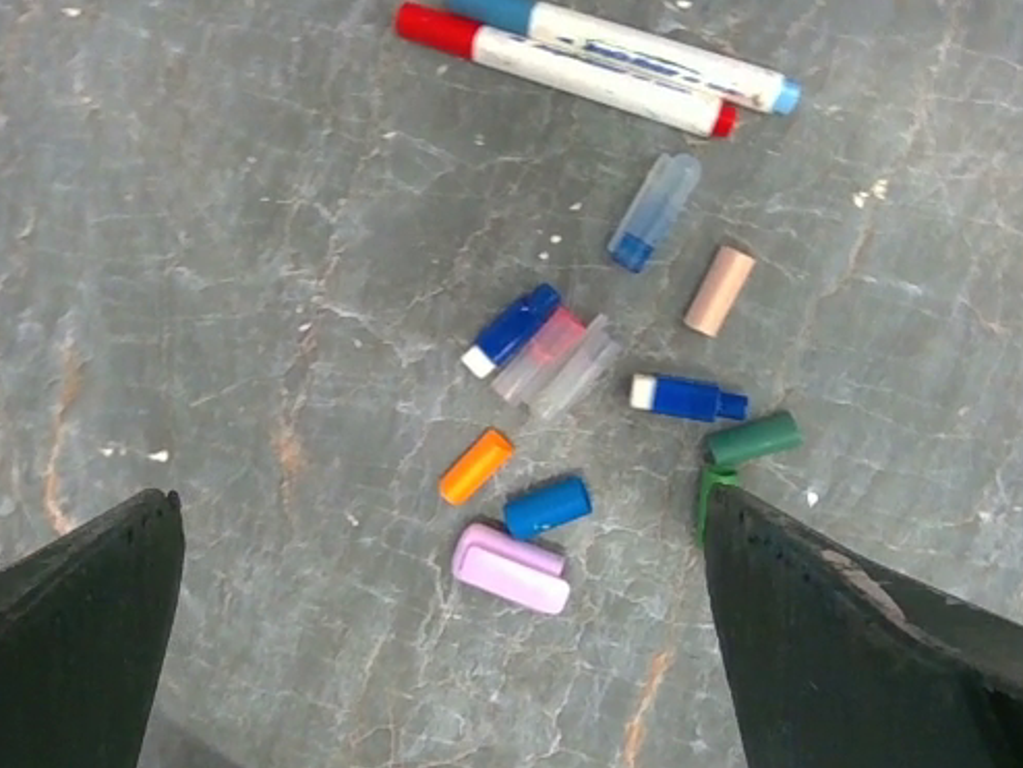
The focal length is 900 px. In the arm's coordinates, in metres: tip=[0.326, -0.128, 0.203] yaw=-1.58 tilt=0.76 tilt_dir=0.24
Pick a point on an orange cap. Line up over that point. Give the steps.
Orange cap: pixel (483, 460)
Where the gripper would land: (560, 366)
Gap right in the picture ~ -0.028 m
Gap up in the picture ~ -0.036 m
Picture right, in the arm's axes = (cos(yaw), sin(yaw)) = (cos(-1.58), sin(-1.58)) = (-0.009, -1.000)
Picture up, in the arm's axes = (-sin(yaw), cos(yaw)) = (1.000, -0.009)
Move = gap right * picture right + gap up * picture up = -0.028 * (-0.009, -1.000) + (-0.036) * (1.000, -0.009) = (-0.036, 0.028) m
Goal = tip + move = (0.326, -0.128) + (-0.036, 0.028) = (0.290, -0.100) m
Distance to move = sqrt((-0.036)**2 + 0.028**2) = 0.046 m
Lined up to begin with (within 0.02 m)? 0.046 >= 0.02, so no
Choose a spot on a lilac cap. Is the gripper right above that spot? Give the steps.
Lilac cap: pixel (500, 566)
Where the gripper would land: (560, 366)
Gap right in the picture ~ -0.020 m
Gap up in the picture ~ -0.074 m
Picture right, in the arm's axes = (cos(yaw), sin(yaw)) = (cos(-1.58), sin(-1.58)) = (-0.009, -1.000)
Picture up, in the arm's axes = (-sin(yaw), cos(yaw)) = (1.000, -0.009)
Move = gap right * picture right + gap up * picture up = -0.020 * (-0.009, -1.000) + (-0.074) * (1.000, -0.009) = (-0.074, 0.021) m
Goal = tip + move = (0.326, -0.128) + (-0.074, 0.021) = (0.252, -0.107) m
Distance to move = sqrt((-0.074)**2 + 0.021**2) = 0.077 m
Lined up (within 0.02 m)? 0.077 >= 0.02, so no
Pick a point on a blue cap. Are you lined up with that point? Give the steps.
Blue cap: pixel (489, 5)
Where the gripper would land: (560, 366)
Gap right in the picture ~ -0.025 m
Gap up in the picture ~ 0.126 m
Picture right, in the arm's axes = (cos(yaw), sin(yaw)) = (cos(-1.58), sin(-1.58)) = (-0.009, -1.000)
Picture up, in the arm's axes = (-sin(yaw), cos(yaw)) = (1.000, -0.009)
Move = gap right * picture right + gap up * picture up = -0.025 * (-0.009, -1.000) + 0.126 * (1.000, -0.009) = (0.126, 0.024) m
Goal = tip + move = (0.326, -0.128) + (0.126, 0.024) = (0.452, -0.104) m
Distance to move = sqrt(0.126**2 + 0.024**2) = 0.128 m
Lined up (within 0.02 m)? 0.128 >= 0.02, so no
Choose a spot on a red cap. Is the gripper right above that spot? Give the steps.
Red cap: pixel (433, 27)
Where the gripper would land: (560, 366)
Gap right in the picture ~ -0.044 m
Gap up in the picture ~ 0.120 m
Picture right, in the arm's axes = (cos(yaw), sin(yaw)) = (cos(-1.58), sin(-1.58)) = (-0.009, -1.000)
Picture up, in the arm's axes = (-sin(yaw), cos(yaw)) = (1.000, -0.009)
Move = gap right * picture right + gap up * picture up = -0.044 * (-0.009, -1.000) + 0.120 * (1.000, -0.009) = (0.120, 0.043) m
Goal = tip + move = (0.326, -0.128) + (0.120, 0.043) = (0.446, -0.085) m
Distance to move = sqrt(0.120**2 + 0.043**2) = 0.127 m
Lined up (within 0.02 m)? 0.127 >= 0.02, so no
